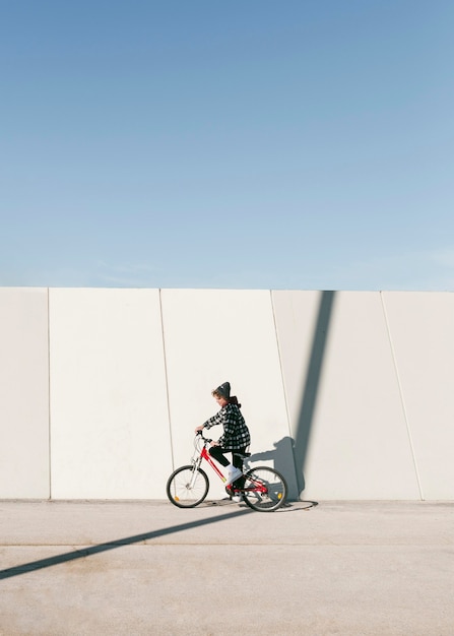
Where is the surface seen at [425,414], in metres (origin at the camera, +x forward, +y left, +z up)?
(9.01, -3.15, -1.53)

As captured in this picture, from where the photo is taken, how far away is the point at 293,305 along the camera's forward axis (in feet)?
30.3

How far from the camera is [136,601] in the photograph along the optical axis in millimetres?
3768

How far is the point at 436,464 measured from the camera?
8.76 m

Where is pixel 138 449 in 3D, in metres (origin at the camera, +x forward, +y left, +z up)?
(8.00, 1.25, -1.86)

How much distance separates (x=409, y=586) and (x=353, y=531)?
5.69 ft

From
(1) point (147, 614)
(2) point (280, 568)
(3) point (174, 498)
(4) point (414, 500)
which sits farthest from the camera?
(4) point (414, 500)

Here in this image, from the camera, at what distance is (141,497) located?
7.77 metres

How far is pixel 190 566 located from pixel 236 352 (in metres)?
4.51

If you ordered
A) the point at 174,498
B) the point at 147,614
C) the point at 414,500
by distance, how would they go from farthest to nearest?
the point at 414,500
the point at 174,498
the point at 147,614

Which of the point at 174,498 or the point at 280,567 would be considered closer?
the point at 280,567

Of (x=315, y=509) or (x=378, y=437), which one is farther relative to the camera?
(x=378, y=437)

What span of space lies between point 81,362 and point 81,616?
5091mm

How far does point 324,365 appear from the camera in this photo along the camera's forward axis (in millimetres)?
8914

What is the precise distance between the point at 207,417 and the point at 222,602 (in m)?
4.48

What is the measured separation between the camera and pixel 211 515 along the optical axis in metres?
6.63

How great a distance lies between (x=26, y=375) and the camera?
806 centimetres

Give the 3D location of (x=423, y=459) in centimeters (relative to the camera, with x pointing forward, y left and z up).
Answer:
(873, -302, -218)

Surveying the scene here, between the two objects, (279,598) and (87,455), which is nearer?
(279,598)

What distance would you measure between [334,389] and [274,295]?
5.87 ft

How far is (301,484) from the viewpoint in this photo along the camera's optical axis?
27.0 feet

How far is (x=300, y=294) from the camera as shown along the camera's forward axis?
930 centimetres

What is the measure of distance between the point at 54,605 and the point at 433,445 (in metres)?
6.77
